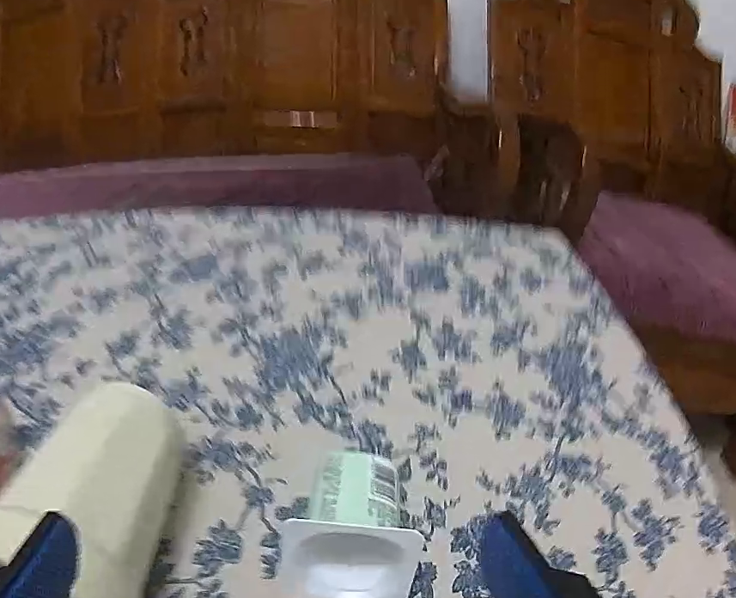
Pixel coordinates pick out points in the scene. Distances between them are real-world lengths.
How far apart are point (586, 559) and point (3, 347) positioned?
1.552 ft

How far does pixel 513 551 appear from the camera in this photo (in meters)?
0.101

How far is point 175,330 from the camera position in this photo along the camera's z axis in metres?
0.417

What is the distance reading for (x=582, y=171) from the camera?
70.0 cm

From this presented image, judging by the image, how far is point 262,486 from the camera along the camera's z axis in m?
0.292

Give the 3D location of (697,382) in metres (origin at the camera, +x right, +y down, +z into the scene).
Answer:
(0.611, 0.125, 0.825)

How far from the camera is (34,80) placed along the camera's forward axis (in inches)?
44.01

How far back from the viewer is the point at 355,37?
1.149 m

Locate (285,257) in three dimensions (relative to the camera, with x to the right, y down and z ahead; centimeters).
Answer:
(-8.4, -4.3, 54.1)

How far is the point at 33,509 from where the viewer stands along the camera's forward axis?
0.536ft

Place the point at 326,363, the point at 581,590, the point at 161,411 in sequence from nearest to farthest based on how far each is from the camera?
the point at 581,590 < the point at 161,411 < the point at 326,363

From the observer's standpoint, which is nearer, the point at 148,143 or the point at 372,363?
the point at 372,363

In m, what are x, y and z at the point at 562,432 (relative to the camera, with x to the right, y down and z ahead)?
(0.143, 0.090, 0.355)

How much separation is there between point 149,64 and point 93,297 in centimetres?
94.0

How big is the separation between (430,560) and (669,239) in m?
1.001

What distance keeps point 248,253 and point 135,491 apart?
36.5 cm

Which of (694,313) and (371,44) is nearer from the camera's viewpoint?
(694,313)

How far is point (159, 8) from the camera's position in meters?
1.096

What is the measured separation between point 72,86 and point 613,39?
1378mm

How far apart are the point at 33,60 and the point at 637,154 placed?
1.592 meters

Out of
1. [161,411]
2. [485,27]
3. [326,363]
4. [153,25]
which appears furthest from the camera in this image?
[485,27]

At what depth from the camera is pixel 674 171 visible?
1235 millimetres
